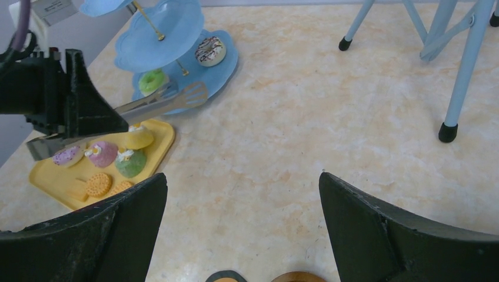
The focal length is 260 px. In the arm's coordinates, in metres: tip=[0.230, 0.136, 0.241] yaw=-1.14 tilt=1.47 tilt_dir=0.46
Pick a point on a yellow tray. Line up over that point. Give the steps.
Yellow tray: pixel (164, 134)
Spot straight below the gripper: (295, 252)
Offset right in the image ≈ -0.235 m
Offset up in the image ≈ 0.230 m
Image right, in the arm's axes = (cos(yaw), sin(yaw)) = (cos(-1.14), sin(-1.14)) = (0.418, -0.909)
Image up, in the arm's axes = (-sin(yaw), cos(yaw)) = (0.909, 0.418)
Move = offset right * image right + offset up * image up = -0.235 * (0.418, -0.909) + 0.230 * (0.909, 0.418) = (0.111, 0.310) m
Goal = tip + move = (0.230, 0.136) + (0.111, 0.310) = (0.341, 0.446) m
Length of the move = sqrt(0.111^2 + 0.310^2) = 0.329 m
Lined up to begin with (within 0.02 m)? 0.329 >= 0.02, so no
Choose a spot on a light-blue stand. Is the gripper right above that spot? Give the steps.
Light-blue stand: pixel (177, 30)
Spot straight below the gripper: (295, 252)
Offset right in the image ≈ -0.172 m
Offset up in the image ≈ 0.388 m
Image right, in the arm's axes = (cos(yaw), sin(yaw)) = (cos(-1.14), sin(-1.14)) = (0.418, -0.909)
Image up, in the arm's axes = (-sin(yaw), cos(yaw)) = (0.909, 0.418)
Move = offset right * image right + offset up * image up = -0.172 * (0.418, -0.909) + 0.388 * (0.909, 0.418) = (0.281, 0.319) m
Goal = tip + move = (0.230, 0.136) + (0.281, 0.319) = (0.511, 0.455) m
Length of the move = sqrt(0.281^2 + 0.319^2) = 0.425 m
Lined up (within 0.02 m)? 0.425 >= 0.02, so no
